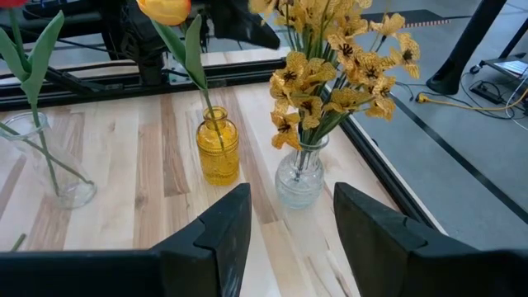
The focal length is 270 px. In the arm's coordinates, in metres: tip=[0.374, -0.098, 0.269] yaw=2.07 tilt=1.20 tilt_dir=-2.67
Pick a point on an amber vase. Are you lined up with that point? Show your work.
Amber vase: pixel (219, 157)
Going straight down, the gripper lands: below the image
Gap right in the image ~ -0.071 m
Gap up in the image ~ 0.220 m
Image right, in the arm's axes = (cos(yaw), sin(yaw)) = (cos(2.07), sin(2.07)) = (-0.479, 0.878)
Image up, in the arm's axes = (-sin(yaw), cos(yaw)) = (-0.878, -0.479)
Move = gap right * image right + gap up * image up = -0.071 * (-0.479, 0.878) + 0.220 * (-0.878, -0.479) = (-0.159, -0.168) m
New position = tip + move = (0.374, -0.098) + (-0.159, -0.168) = (0.215, -0.266) m
Length of the move = sqrt((-0.159)**2 + (-0.168)**2) = 0.231 m
Lined up (within 0.02 m)? 0.231 >= 0.02, so no
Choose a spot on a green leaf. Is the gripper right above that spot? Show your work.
Green leaf: pixel (44, 44)
Going straight down, the gripper lands: below the image
Gap right in the image ~ -0.231 m
Gap up in the image ~ 0.194 m
Image right, in the arm's axes = (cos(yaw), sin(yaw)) = (cos(2.07), sin(2.07)) = (-0.479, 0.878)
Image up, in the arm's axes = (-sin(yaw), cos(yaw)) = (-0.878, -0.479)
Move = gap right * image right + gap up * image up = -0.231 * (-0.479, 0.878) + 0.194 * (-0.878, -0.479) = (-0.060, -0.296) m
New position = tip + move = (0.374, -0.098) + (-0.060, -0.296) = (0.314, -0.394) m
Length of the move = sqrt((-0.060)**2 + (-0.296)**2) = 0.302 m
Lined up (within 0.02 m)? 0.302 >= 0.02, so no
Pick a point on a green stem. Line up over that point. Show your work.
Green stem: pixel (19, 42)
Going straight down, the gripper lands: below the image
Gap right in the image ~ -0.241 m
Gap up in the image ~ 0.179 m
Image right, in the arm's axes = (cos(yaw), sin(yaw)) = (cos(2.07), sin(2.07)) = (-0.479, 0.878)
Image up, in the arm's axes = (-sin(yaw), cos(yaw)) = (-0.878, -0.479)
Move = gap right * image right + gap up * image up = -0.241 * (-0.479, 0.878) + 0.179 * (-0.878, -0.479) = (-0.042, -0.297) m
New position = tip + move = (0.374, -0.098) + (-0.042, -0.297) = (0.332, -0.395) m
Length of the move = sqrt((-0.042)**2 + (-0.297)**2) = 0.300 m
Lined up to begin with (within 0.02 m)? 0.300 >= 0.02, so no
